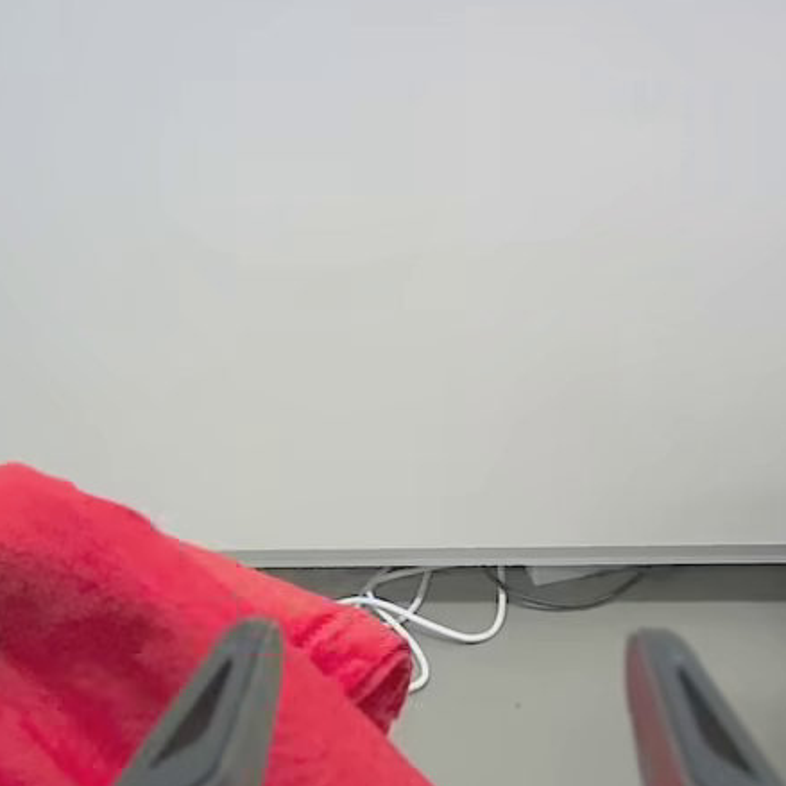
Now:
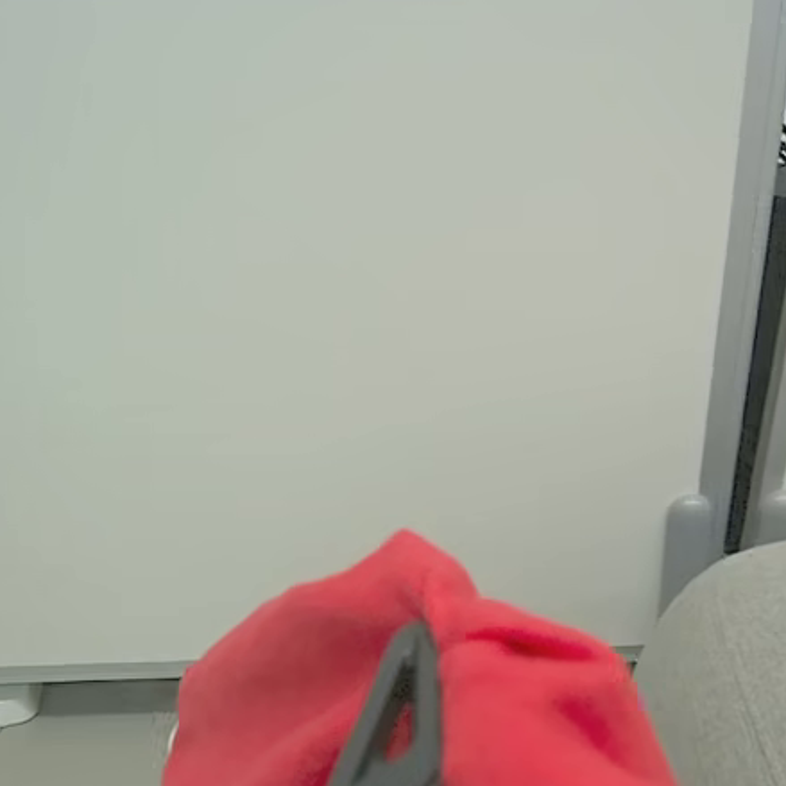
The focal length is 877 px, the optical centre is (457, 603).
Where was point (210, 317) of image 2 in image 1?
[365, 168]
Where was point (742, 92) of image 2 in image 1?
out of view
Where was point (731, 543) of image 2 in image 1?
out of view
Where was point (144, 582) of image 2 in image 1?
[289, 465]
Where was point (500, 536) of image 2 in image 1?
[669, 418]
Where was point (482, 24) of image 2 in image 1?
out of view
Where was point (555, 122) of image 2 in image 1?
out of view
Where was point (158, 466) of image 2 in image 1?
[306, 338]
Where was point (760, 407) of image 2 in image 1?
out of view
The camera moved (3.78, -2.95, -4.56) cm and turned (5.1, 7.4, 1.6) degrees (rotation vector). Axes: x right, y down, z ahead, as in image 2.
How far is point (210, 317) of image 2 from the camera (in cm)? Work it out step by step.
In image 1: (365, 168)
Lens distortion: small
Corrected for the turn = (365, 168) rotated by (-5.1, -7.4, -1.6) degrees = (243, 257)
Disparity in y = 257 − 317 = -60 px
Pixels from centre = 257 − 603 = -346 px
Depth = (focal length × move down − pixels from centre × move ahead) ÷ disparity = (877 × (-2.95) − (-346) × (-4.56)) ÷ (-60) = (-2587.15 − 1577.76) ÷ (-60) = -4164.91 ÷ (-60) = 69.4 cm
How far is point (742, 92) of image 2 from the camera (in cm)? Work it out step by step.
In image 1: out of view, so can't triangulate
Depth ≈ 59.7 cm
